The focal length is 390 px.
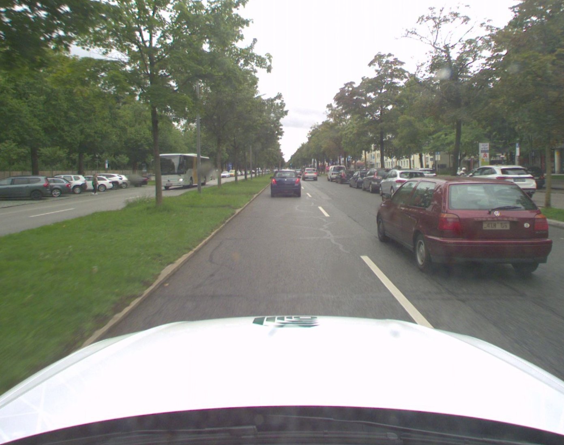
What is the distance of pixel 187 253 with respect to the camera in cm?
695

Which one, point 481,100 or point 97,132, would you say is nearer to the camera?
point 481,100

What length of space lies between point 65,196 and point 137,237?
26.4 metres

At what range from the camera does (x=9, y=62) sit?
5.54 meters

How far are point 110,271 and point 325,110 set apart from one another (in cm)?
5142

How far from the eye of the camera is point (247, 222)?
460 inches

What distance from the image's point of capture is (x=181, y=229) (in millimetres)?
8933

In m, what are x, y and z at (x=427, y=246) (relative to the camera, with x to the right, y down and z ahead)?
(2.06, 0.31, 5.70)

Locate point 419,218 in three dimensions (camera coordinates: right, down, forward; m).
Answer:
(2.06, -0.08, 5.96)

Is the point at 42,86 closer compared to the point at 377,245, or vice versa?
the point at 377,245

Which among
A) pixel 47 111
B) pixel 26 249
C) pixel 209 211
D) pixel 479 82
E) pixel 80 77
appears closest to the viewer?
pixel 26 249

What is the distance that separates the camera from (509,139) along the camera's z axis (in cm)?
3359

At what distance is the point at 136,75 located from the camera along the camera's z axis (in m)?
11.0

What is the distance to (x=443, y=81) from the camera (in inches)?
723

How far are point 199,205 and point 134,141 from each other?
4187 centimetres

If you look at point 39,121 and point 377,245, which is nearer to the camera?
point 377,245

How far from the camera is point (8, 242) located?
8.41 m

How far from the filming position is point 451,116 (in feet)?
57.3

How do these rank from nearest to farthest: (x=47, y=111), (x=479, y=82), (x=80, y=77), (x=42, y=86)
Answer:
(x=80, y=77) < (x=479, y=82) < (x=42, y=86) < (x=47, y=111)

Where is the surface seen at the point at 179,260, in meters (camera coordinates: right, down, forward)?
(-1.68, 0.58, 6.56)

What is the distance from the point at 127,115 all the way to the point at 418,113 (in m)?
44.2

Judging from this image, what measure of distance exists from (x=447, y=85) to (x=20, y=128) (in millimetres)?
26854

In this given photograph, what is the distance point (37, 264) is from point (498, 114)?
17492 mm
